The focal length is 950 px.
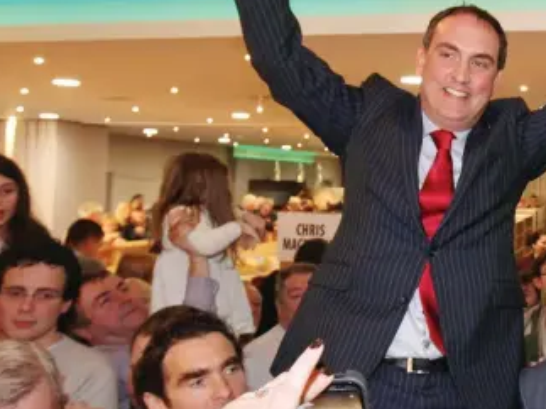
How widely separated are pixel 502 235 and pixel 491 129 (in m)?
0.23

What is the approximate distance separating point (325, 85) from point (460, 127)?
1.00ft

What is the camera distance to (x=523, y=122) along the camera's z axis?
6.65 feet

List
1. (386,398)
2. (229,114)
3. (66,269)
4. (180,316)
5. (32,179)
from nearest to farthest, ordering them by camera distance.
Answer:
(386,398) < (180,316) < (66,269) < (229,114) < (32,179)

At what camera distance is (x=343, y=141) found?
6.97 feet

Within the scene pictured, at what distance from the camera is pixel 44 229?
3664mm

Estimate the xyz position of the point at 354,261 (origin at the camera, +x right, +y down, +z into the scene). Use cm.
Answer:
(17, 12, 193)

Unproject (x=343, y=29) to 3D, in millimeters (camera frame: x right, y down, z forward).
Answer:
(426, -1046, 5668)

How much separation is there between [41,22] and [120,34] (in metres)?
0.58

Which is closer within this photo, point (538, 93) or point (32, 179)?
point (538, 93)

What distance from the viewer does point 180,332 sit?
230 centimetres

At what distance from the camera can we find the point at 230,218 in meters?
3.89

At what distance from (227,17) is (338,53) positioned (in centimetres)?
96

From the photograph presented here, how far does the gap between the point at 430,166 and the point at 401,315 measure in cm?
33

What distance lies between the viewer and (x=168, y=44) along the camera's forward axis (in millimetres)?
6487

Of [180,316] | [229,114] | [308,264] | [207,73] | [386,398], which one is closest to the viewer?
[386,398]

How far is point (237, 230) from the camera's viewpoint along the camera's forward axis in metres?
3.64

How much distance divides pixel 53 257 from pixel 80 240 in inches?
122

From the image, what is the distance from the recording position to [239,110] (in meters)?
12.1

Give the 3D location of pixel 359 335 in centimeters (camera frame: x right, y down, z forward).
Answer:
(17, 26, 187)

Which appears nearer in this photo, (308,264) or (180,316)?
(180,316)

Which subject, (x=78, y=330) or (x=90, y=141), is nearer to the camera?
(x=78, y=330)

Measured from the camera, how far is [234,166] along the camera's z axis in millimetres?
25441
